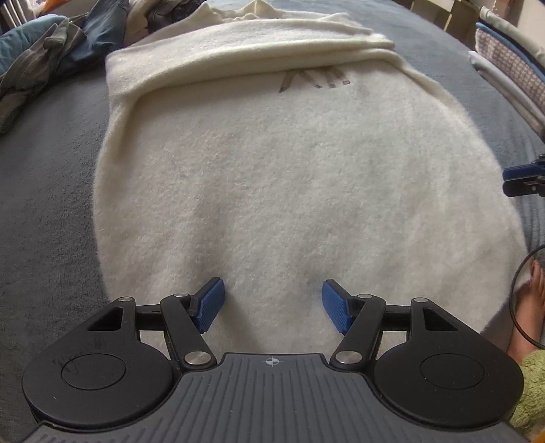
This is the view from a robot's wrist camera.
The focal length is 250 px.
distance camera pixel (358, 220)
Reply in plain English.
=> Looks like 18.7 cm.
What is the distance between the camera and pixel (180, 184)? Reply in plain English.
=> It's 19.1 cm away.
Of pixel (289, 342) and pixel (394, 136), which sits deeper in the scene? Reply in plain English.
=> I'd go with pixel (394, 136).
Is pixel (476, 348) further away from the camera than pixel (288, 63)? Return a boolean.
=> False
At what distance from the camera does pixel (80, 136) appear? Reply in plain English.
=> The camera is 22.5 cm from pixel (80, 136).
